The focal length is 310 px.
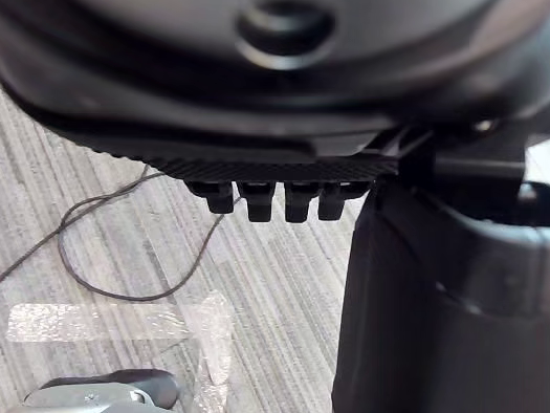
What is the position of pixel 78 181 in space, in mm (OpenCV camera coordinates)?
(-401, -49, 652)

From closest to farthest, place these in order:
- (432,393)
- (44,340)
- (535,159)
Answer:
(432,393) → (44,340) → (535,159)

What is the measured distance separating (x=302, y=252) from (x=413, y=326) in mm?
629

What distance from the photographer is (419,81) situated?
0.049m

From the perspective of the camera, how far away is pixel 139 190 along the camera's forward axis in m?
0.665

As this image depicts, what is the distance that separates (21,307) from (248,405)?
44.9 cm

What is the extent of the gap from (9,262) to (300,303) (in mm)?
555

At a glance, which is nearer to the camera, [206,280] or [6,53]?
[6,53]

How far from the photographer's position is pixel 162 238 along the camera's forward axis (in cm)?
64.0

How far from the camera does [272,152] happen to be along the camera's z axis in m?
0.062

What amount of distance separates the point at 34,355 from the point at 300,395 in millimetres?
485

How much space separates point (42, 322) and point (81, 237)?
16.3 cm

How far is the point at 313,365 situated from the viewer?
1.978 ft

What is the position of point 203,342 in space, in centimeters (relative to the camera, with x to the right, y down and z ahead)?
(-13.6, 25.9, 58.1)

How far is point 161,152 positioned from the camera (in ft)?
0.214

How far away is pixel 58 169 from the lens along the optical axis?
0.657 meters

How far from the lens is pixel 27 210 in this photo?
0.621m

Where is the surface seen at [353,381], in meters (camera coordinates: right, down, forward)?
(0.017, 0.037, 0.063)

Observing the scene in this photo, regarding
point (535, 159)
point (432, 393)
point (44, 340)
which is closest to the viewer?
point (432, 393)

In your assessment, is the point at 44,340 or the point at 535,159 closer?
the point at 44,340

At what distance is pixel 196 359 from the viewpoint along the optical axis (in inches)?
22.41

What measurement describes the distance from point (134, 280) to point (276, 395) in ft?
1.153

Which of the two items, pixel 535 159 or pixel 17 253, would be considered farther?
pixel 535 159
